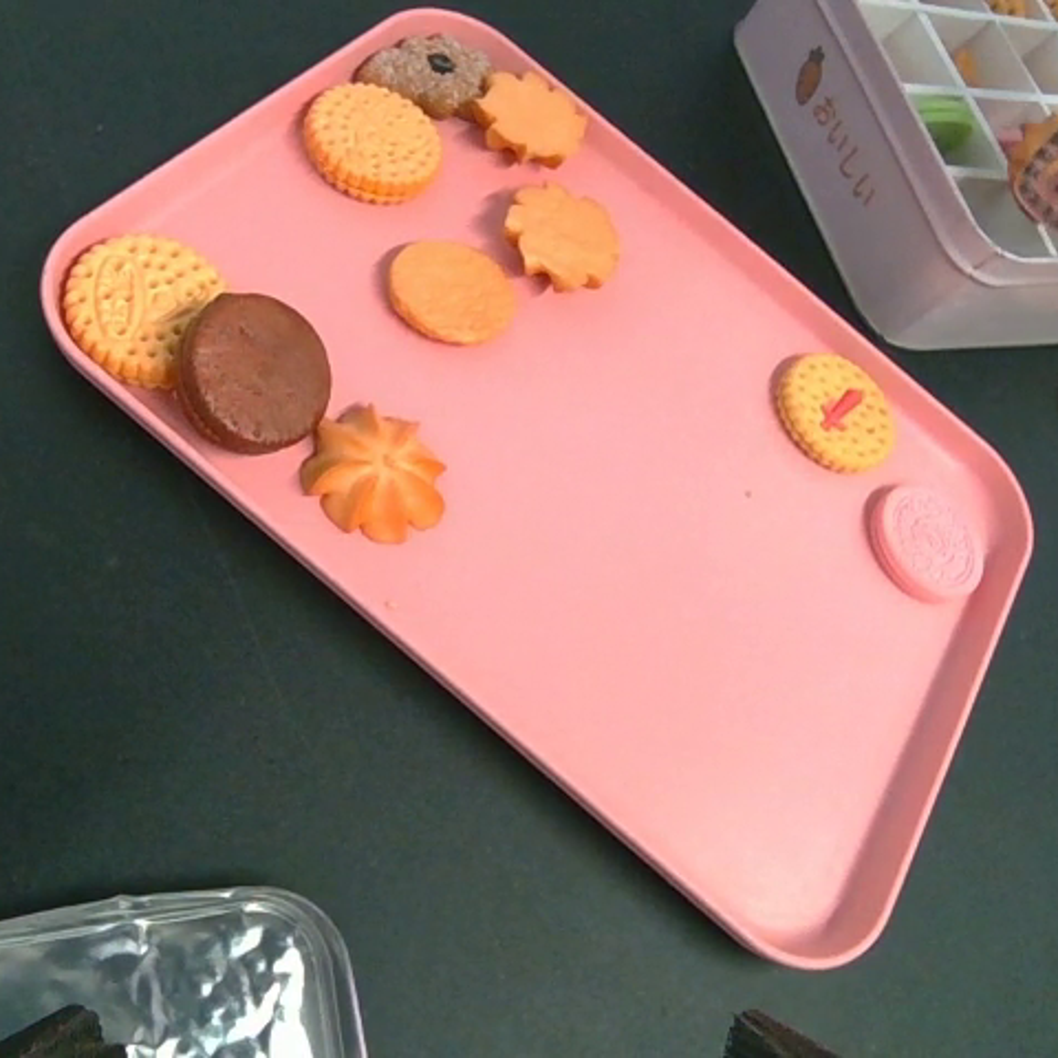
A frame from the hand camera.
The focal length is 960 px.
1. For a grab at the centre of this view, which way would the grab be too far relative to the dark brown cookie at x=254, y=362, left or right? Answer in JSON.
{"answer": "right"}
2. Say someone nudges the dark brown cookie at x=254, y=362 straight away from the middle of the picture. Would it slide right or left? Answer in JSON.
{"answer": "left"}
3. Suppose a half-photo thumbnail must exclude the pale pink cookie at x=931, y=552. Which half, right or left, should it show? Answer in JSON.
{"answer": "left"}
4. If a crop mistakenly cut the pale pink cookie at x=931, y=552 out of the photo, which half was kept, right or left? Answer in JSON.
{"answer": "left"}
